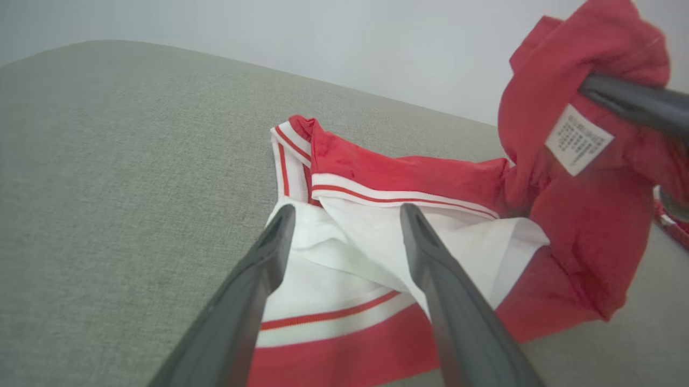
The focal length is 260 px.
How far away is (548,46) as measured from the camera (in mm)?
135

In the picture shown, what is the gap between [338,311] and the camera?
14.7 cm

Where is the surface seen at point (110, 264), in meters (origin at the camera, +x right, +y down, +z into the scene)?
(-0.132, 0.034, 0.140)

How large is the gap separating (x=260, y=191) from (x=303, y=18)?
19.69 inches

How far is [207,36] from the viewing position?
1.758 feet

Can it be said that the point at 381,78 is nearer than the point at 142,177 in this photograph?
No

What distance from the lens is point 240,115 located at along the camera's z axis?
262 millimetres

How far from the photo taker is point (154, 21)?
1.669ft

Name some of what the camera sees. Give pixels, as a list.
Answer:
- white care label (578, 139)

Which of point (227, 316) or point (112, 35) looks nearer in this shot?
point (227, 316)

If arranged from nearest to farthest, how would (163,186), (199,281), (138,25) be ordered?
(199,281)
(163,186)
(138,25)

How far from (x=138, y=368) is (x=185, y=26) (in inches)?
25.44

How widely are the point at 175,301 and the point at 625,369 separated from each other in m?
0.318

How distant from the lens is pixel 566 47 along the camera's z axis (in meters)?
0.130

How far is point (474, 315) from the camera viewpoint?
6.3 cm

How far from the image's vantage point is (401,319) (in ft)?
0.492

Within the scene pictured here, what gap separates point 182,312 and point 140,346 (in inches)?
0.89

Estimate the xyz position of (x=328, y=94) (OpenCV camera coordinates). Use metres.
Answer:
(-0.026, -0.157, 0.371)
